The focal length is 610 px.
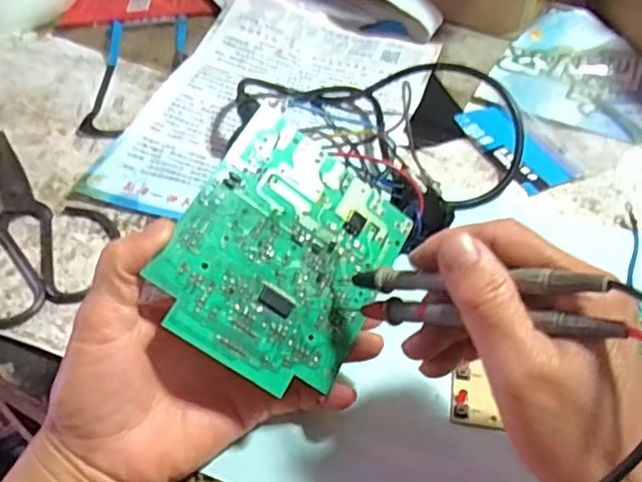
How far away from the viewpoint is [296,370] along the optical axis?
0.992 feet

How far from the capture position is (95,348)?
0.910 ft

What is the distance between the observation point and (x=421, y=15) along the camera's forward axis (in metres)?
0.54

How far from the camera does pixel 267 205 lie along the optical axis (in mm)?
313

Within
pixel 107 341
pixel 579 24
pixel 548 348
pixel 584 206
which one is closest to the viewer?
pixel 548 348

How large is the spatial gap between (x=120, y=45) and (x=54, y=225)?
233 mm

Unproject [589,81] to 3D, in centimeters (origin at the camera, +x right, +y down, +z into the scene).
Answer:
(23.4, -13.9, 51.1)

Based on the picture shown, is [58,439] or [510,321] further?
[58,439]

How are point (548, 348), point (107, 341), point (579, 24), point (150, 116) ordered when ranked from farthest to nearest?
point (579, 24) → point (150, 116) → point (107, 341) → point (548, 348)

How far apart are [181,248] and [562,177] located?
0.29 metres

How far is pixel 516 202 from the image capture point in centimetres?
42.7

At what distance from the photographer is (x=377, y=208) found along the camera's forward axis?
13.34 inches

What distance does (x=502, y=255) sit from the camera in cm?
23.6

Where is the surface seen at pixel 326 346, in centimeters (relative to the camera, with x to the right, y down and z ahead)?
(0.3, 5.3, 30.9)

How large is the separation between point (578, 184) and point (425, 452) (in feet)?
0.79

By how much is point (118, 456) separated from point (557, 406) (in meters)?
0.20

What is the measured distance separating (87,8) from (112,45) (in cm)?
10.8

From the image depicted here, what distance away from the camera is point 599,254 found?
393 mm

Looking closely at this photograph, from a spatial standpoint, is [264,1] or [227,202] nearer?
[227,202]

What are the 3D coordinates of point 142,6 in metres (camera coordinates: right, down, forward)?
(-0.188, -0.249, 0.657)

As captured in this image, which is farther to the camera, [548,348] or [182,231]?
[182,231]

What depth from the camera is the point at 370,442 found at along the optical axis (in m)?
0.31

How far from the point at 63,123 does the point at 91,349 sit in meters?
0.31
